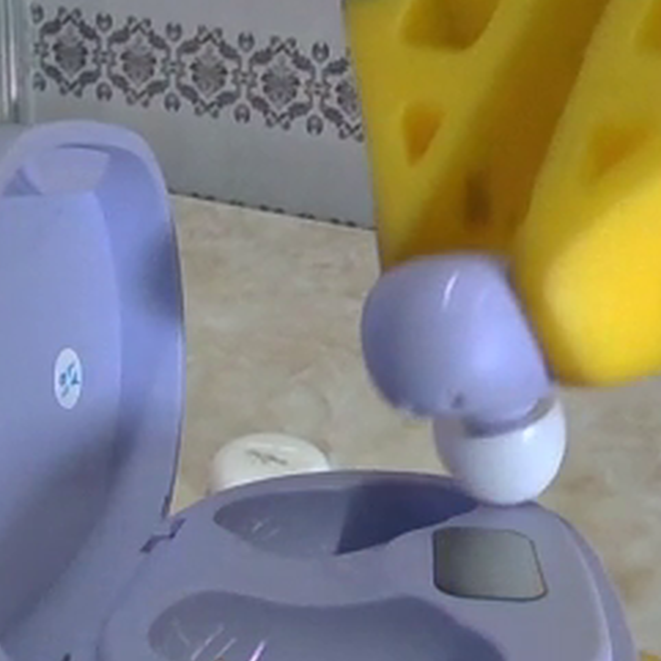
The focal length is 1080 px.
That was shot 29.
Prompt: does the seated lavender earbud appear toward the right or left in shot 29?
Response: Right.

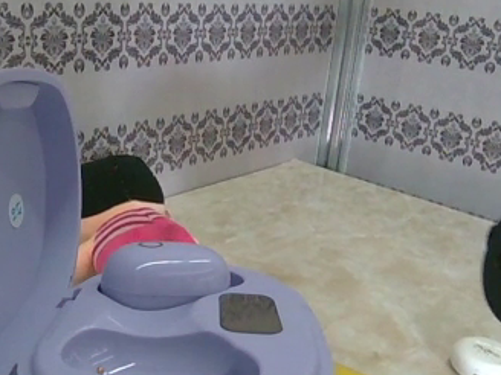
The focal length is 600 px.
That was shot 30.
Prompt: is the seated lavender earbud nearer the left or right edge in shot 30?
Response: Left.

